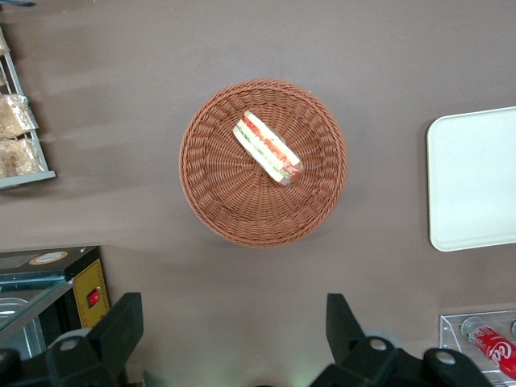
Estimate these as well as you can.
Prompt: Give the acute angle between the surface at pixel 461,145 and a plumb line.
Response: 89°

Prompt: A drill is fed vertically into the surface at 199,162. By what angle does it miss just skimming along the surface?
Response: 35°

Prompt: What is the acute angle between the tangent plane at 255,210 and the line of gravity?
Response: 88°

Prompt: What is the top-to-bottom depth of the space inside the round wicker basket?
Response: 44 millimetres

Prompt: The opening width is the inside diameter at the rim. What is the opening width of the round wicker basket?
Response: 274 millimetres

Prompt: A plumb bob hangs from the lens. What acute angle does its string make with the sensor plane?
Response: 79°

